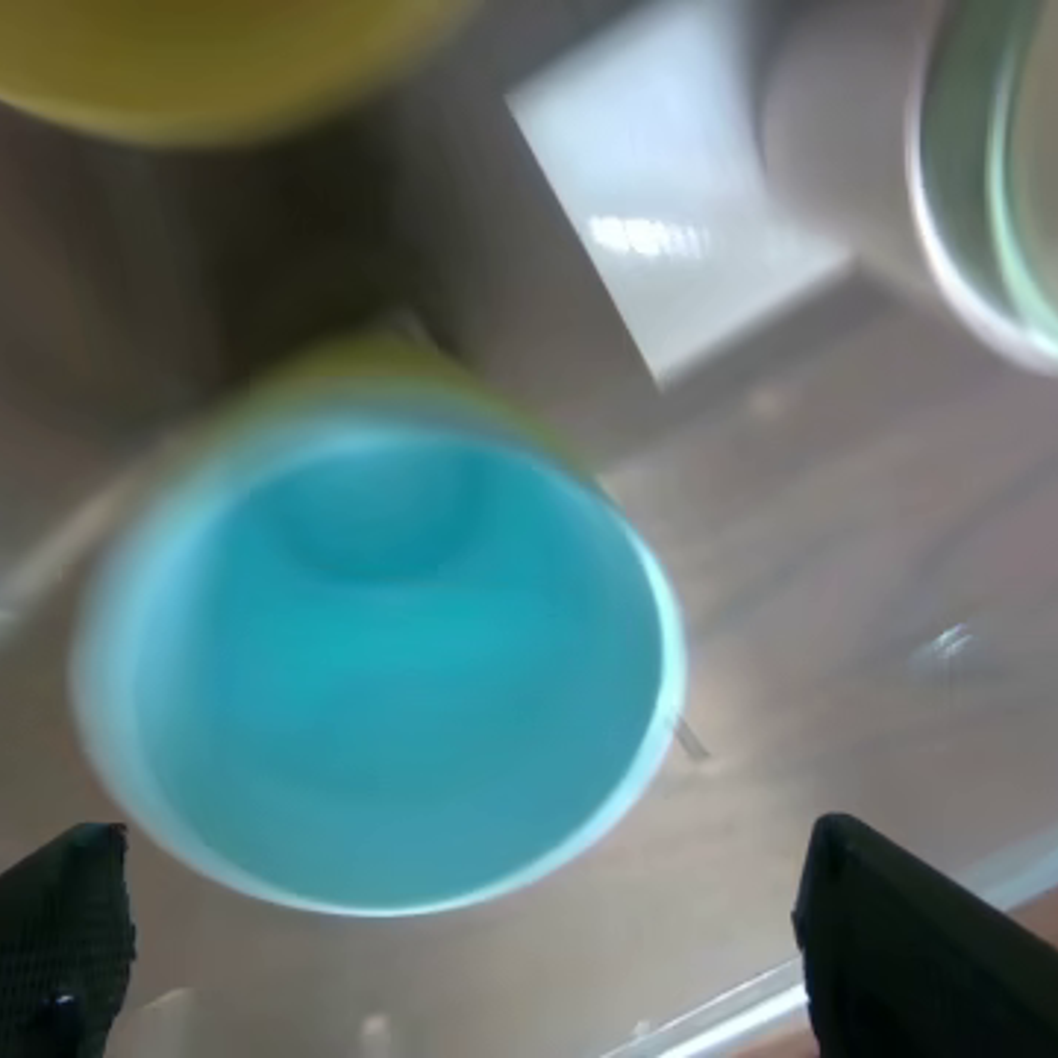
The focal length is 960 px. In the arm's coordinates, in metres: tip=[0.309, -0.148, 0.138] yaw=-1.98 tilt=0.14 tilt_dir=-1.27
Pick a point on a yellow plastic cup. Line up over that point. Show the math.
Yellow plastic cup: at (148, 72)
Spot straight below the gripper: (379, 470)
Offset right in the picture ≈ -0.038 m
Offset up in the picture ≈ 0.080 m
Picture right, in the arm's axes = (cos(yaw), sin(yaw)) = (cos(-1.98), sin(-1.98)) = (-0.398, -0.917)
Picture up, in the arm's axes = (-sin(yaw), cos(yaw)) = (0.917, -0.398)
Move = offset right × picture right + offset up × picture up = -0.038 × (-0.398, -0.917) + 0.080 × (0.917, -0.398) = (0.088, 0.003) m
New position = tip + move = (0.309, -0.148) + (0.088, 0.003) = (0.397, -0.145) m
Length of the move = √(0.088² + 0.003²) = 0.088 m
Lined up already (within 0.02 m)? 0.088 ≥ 0.02, so no
